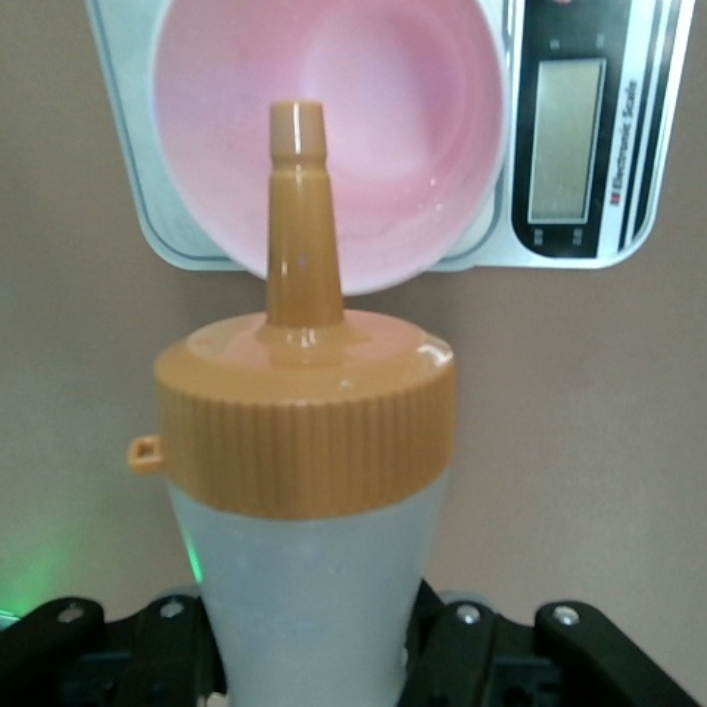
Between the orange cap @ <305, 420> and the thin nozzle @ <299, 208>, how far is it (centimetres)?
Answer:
Approximately 3.5 cm
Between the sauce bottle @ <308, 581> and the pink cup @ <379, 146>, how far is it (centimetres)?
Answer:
Approximately 15.1 cm
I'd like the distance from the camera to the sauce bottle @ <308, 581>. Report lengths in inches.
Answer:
Approximately 3.6 in
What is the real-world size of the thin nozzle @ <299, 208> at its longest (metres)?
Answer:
Approximately 0.036 m
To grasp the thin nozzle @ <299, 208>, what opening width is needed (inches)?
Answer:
Approximately 0.4 in
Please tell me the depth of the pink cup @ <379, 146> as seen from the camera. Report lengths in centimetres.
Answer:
Approximately 19.5 cm
